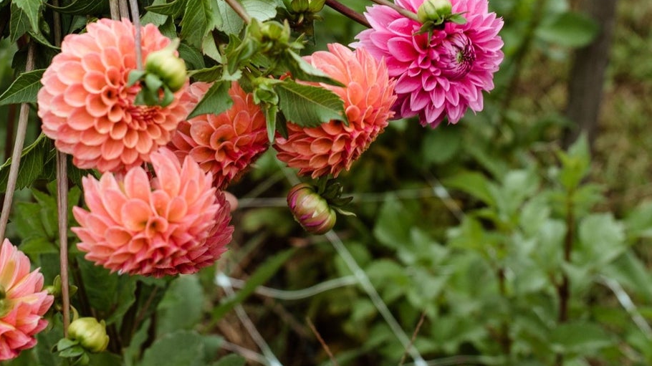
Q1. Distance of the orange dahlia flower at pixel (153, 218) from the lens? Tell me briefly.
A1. The distance from the camera to the orange dahlia flower at pixel (153, 218) is 35.0 inches.

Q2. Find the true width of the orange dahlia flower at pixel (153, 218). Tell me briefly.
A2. In reality, the orange dahlia flower at pixel (153, 218) is 3.4 inches wide.

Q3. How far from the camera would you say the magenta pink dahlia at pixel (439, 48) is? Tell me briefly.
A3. The range from the camera to the magenta pink dahlia at pixel (439, 48) is 38.3 inches.

